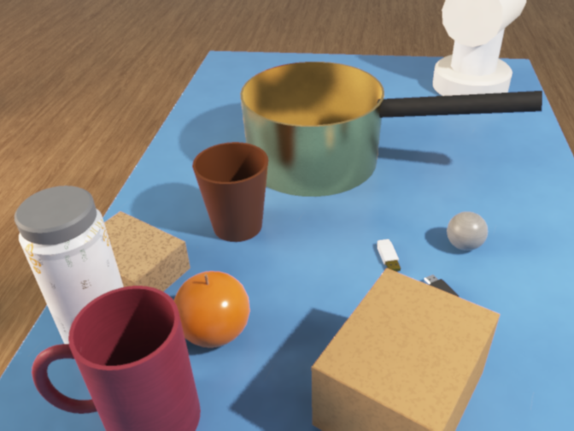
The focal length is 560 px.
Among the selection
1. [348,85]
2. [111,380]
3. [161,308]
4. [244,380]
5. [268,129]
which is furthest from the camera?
[348,85]

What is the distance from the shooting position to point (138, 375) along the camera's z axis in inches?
13.84

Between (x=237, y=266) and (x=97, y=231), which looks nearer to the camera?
(x=97, y=231)

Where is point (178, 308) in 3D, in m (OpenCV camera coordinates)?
(-0.089, 0.077, 0.464)

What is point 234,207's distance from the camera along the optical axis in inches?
22.09

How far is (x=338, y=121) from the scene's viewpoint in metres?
0.77

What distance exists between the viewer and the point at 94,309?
39.0cm

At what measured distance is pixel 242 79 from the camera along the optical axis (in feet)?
3.00

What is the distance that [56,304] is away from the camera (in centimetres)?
43.4

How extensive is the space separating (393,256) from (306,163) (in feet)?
0.48

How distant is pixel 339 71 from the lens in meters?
0.72

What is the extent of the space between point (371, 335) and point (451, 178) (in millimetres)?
335

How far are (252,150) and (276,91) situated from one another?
0.17 meters

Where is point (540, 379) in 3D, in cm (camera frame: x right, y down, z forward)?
(20.5, 13.3, 45.4)

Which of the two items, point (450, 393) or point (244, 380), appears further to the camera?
point (244, 380)

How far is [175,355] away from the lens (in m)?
0.37

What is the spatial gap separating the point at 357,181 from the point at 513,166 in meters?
0.20

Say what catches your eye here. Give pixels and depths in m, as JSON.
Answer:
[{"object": "cup", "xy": [235, 198], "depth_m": 0.553}, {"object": "box", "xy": [402, 360], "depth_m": 0.385}, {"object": "jar", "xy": [67, 250], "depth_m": 0.401}, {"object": "plug", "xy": [389, 255], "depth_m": 0.564}]
